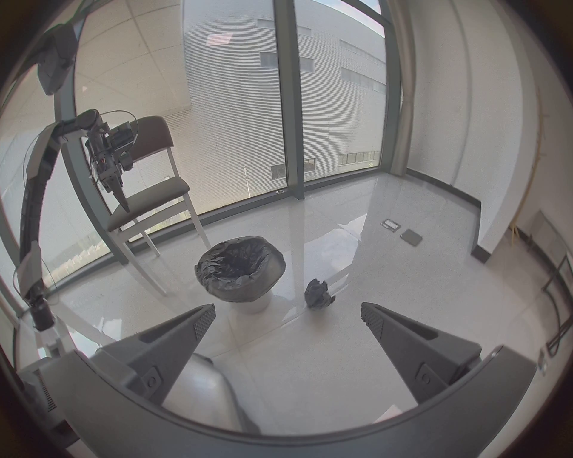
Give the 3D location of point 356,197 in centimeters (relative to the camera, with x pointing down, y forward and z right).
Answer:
(-27.3, 126.1, 61.0)

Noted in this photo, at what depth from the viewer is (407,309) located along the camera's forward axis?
49.2cm

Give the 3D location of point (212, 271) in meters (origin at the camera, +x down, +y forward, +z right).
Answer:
(0.130, 0.436, -0.224)

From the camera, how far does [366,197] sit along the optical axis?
1.26m

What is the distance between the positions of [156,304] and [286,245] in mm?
764

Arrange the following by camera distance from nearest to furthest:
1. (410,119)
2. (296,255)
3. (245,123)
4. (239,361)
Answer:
(239,361) → (296,255) → (245,123) → (410,119)

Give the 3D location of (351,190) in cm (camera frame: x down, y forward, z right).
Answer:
(-36.7, 138.4, 62.0)

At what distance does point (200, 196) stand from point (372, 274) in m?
1.20

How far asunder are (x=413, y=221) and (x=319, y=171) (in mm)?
942

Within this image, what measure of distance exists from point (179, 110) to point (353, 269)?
135.7 centimetres

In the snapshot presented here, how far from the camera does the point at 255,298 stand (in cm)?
46.2

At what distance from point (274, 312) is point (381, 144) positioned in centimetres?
224.1

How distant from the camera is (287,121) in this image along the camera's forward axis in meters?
0.98

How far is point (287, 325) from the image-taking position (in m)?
0.52

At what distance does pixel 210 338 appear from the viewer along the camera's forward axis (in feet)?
1.58

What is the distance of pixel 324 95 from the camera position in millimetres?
1039

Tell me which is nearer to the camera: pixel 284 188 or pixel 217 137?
pixel 217 137

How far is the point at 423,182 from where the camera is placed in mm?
1550

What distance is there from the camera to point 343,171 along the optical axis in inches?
62.82

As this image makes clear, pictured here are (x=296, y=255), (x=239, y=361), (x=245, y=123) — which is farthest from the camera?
(x=245, y=123)

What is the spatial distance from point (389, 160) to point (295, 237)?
179.5 cm

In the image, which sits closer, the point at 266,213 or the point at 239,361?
the point at 239,361

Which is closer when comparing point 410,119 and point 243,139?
point 243,139
